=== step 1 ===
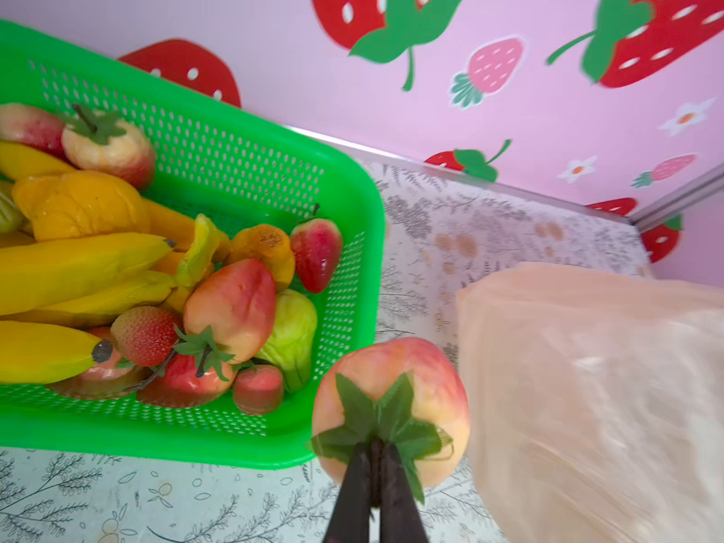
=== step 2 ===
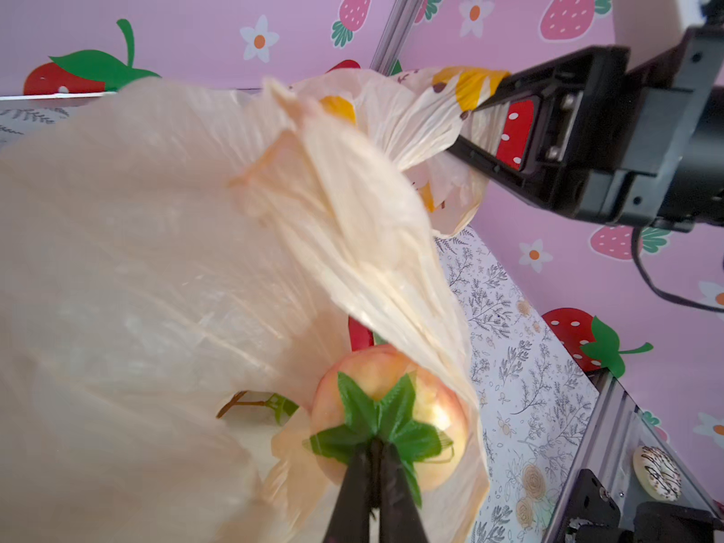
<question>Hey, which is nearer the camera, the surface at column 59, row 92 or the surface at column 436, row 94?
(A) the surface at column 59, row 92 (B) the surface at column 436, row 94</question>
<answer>B</answer>
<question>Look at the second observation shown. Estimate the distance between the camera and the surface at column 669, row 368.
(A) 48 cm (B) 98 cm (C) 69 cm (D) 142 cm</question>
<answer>A</answer>
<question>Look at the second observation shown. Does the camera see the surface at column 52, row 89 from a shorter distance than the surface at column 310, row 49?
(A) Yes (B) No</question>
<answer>A</answer>
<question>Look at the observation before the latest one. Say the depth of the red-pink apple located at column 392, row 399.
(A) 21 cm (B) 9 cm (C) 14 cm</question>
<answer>B</answer>
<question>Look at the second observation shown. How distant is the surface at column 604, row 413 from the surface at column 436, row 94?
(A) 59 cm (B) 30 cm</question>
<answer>A</answer>
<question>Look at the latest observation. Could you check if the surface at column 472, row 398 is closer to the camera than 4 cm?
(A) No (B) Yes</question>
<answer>A</answer>
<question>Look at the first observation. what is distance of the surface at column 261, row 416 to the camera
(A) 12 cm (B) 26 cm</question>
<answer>B</answer>
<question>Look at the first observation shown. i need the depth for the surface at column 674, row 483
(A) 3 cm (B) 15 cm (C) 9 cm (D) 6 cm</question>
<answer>B</answer>
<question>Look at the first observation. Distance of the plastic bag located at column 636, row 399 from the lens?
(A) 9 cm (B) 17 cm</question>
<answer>B</answer>
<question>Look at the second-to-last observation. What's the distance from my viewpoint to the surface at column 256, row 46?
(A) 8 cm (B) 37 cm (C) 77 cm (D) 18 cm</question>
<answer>B</answer>
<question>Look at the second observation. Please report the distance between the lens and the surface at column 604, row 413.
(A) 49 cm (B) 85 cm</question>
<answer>A</answer>
